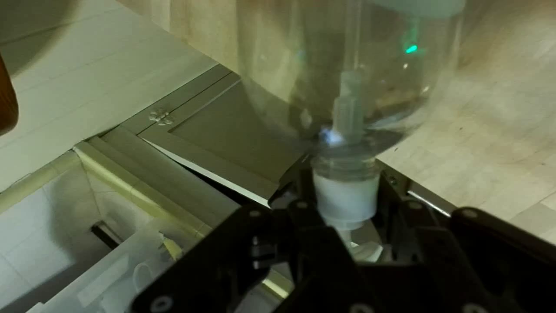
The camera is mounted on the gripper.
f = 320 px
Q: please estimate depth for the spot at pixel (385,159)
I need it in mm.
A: 281mm
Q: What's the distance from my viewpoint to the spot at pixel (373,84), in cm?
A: 14.3cm
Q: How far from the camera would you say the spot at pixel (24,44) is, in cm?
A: 42.6cm
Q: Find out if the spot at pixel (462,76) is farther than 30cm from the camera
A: no
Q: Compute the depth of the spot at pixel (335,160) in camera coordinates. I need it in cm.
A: 14.5cm
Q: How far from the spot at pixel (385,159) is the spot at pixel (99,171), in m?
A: 0.599m
